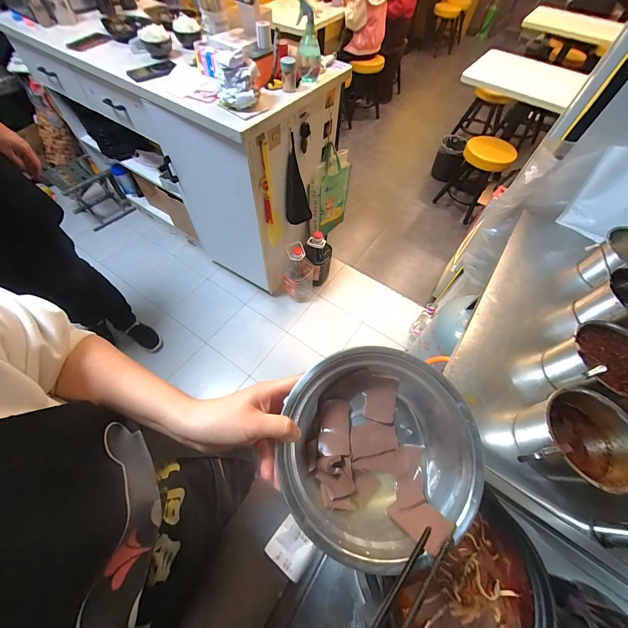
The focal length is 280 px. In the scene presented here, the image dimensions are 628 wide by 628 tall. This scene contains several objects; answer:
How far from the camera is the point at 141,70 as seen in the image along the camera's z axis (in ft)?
3.282

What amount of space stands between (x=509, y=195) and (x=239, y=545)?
1.162 metres

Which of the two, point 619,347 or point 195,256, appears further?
point 195,256

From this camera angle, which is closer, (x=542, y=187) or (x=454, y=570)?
(x=454, y=570)

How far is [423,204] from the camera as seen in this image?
241.0cm

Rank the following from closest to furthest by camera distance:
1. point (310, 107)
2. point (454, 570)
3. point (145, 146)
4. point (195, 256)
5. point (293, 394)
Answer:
point (293, 394)
point (454, 570)
point (310, 107)
point (145, 146)
point (195, 256)

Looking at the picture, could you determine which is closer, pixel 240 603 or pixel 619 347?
pixel 240 603

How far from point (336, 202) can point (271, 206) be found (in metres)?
0.561

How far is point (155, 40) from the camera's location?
0.996 m

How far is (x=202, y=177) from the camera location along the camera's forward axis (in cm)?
111.4

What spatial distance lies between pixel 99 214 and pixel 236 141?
146.5 cm

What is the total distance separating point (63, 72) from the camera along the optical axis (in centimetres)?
111.6

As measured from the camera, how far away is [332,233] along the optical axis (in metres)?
1.970

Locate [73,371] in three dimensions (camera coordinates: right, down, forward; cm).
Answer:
(-24.0, 5.7, 28.0)

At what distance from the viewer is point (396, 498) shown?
296mm

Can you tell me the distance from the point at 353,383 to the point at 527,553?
0.319 m

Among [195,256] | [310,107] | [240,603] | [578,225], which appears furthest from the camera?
[195,256]

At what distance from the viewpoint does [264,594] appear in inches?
16.31

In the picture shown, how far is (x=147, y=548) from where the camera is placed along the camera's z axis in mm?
244

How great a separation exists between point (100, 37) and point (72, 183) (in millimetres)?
917

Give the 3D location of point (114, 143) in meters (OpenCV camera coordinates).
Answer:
(-1.039, -0.888, 1.463)

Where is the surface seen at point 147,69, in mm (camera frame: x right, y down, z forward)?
(-595, -873, 1004)

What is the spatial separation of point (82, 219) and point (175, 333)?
3.485ft
